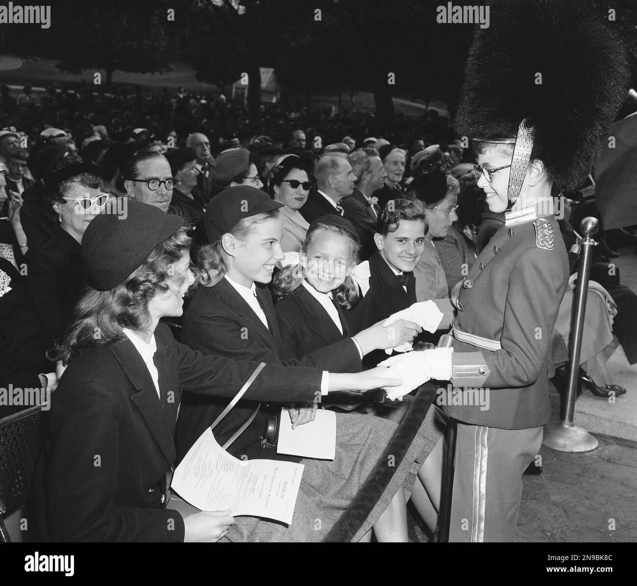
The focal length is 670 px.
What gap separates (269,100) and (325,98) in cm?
529

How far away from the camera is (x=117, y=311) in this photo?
2.36 metres

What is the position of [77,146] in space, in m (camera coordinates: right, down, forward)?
(-5.01, -3.05, 13.88)

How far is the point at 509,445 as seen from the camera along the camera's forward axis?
2627 mm

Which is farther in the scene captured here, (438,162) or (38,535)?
(438,162)

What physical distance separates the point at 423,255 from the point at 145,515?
331cm

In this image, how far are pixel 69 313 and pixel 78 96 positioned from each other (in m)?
28.2

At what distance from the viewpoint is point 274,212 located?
3.21 m

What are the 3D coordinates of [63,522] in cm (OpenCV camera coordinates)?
(-78, 71, 205)

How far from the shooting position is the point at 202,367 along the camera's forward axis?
8.99ft

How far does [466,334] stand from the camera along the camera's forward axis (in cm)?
262

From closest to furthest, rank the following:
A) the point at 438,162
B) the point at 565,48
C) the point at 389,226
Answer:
the point at 565,48 → the point at 389,226 → the point at 438,162

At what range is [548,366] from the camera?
3.05 metres

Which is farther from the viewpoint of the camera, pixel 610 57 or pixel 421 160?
pixel 421 160

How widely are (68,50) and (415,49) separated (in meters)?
14.0

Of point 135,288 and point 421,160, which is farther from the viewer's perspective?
point 421,160

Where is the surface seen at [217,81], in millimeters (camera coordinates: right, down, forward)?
(-4698, -9888, 31125)

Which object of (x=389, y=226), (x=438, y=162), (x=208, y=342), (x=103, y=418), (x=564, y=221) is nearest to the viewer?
(x=103, y=418)

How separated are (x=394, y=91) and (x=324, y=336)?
112 ft

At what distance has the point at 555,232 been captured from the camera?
2502 millimetres

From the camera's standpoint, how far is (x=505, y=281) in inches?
98.4

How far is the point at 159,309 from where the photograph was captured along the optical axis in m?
2.48
